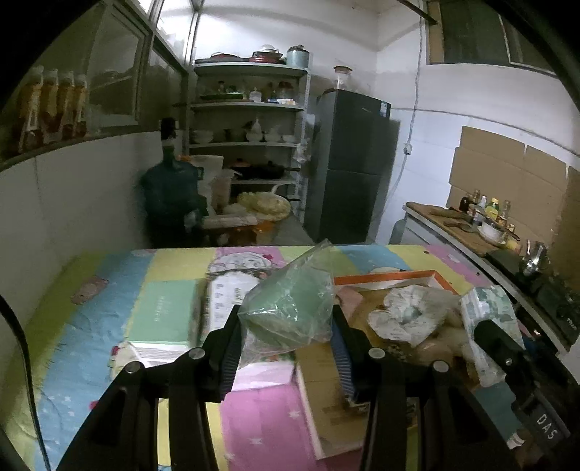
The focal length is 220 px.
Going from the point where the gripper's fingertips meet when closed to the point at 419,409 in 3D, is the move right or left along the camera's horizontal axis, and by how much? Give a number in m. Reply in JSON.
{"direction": "right", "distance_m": 0.048}

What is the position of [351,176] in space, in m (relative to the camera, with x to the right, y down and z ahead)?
(0.564, -0.675, 1.853)

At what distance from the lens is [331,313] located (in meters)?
0.106

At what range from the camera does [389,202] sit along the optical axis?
2065mm

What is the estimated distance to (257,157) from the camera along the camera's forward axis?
1.962 meters

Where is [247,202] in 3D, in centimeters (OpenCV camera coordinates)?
(-25.1, -30.8, 133.5)

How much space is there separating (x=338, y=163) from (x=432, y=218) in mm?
1034

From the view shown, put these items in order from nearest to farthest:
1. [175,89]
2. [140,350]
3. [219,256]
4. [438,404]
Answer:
[438,404] → [140,350] → [219,256] → [175,89]

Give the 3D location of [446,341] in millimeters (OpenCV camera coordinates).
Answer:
(188, 105, 200)

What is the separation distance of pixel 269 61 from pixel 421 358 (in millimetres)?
2108

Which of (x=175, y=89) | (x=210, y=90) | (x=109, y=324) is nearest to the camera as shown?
(x=109, y=324)

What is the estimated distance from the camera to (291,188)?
1.987 metres

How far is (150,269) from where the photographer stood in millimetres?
343

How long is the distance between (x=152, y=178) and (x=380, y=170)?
1897mm

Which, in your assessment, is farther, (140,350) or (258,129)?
(258,129)

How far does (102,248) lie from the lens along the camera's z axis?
485 mm

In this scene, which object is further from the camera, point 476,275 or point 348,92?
point 348,92

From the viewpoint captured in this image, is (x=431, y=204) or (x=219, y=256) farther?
(x=431, y=204)

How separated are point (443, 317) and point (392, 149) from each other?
83.01 inches

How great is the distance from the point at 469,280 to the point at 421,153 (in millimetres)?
1638

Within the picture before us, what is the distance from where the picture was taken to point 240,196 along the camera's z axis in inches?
59.68

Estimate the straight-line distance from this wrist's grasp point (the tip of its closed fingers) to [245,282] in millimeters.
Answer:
130

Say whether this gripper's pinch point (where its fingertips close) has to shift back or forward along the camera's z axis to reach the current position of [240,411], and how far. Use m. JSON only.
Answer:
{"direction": "forward", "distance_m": 0.039}

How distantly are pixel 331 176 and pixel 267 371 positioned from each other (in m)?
1.837

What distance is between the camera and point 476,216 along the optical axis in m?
1.041

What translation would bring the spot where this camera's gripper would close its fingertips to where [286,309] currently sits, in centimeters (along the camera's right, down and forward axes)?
(0.0, -0.8, -2.8)

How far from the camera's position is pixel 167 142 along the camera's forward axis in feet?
2.419
